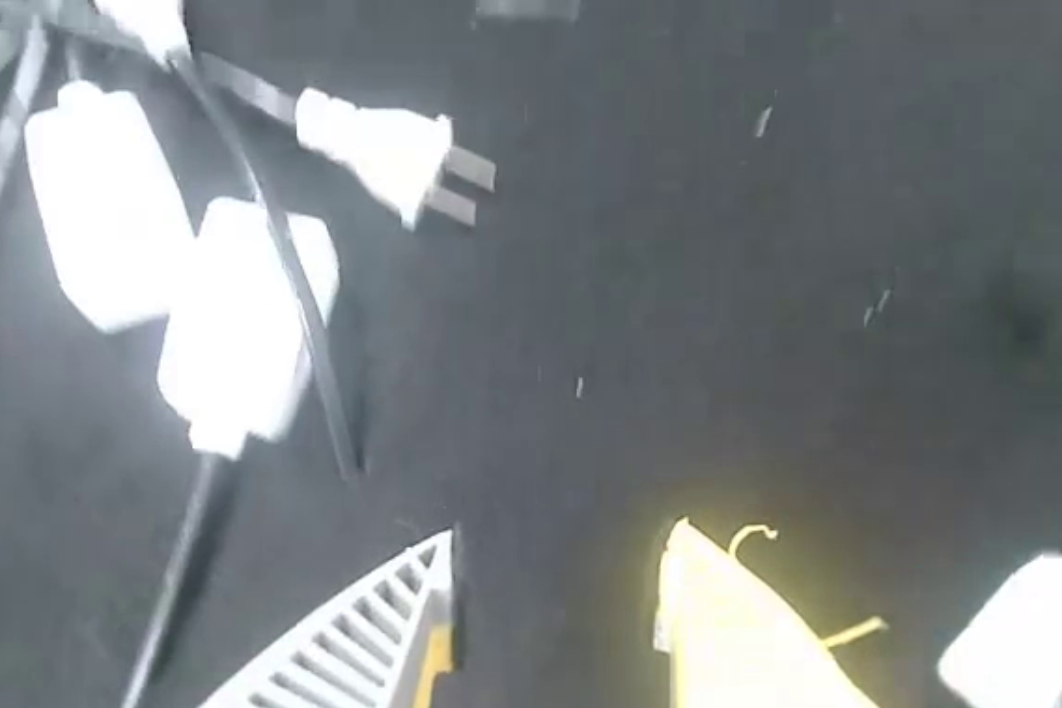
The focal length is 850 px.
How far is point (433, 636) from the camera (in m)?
0.111
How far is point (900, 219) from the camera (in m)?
0.244
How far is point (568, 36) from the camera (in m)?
0.250
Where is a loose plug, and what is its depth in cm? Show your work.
Position in the image: (377, 152)
Endpoints: (332, 97), (475, 211)
Apparent span = √((475 - 332)² + (211 - 97)²) = 183 px
Real span ≈ 5.0 cm
Distance = focal length × real span / apparent span = 850 × 5.0 / 183 = 23.2 cm
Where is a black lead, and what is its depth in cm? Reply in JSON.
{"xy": [316, 355], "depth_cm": 19.5}
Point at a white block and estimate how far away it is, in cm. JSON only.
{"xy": [251, 329], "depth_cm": 19.3}
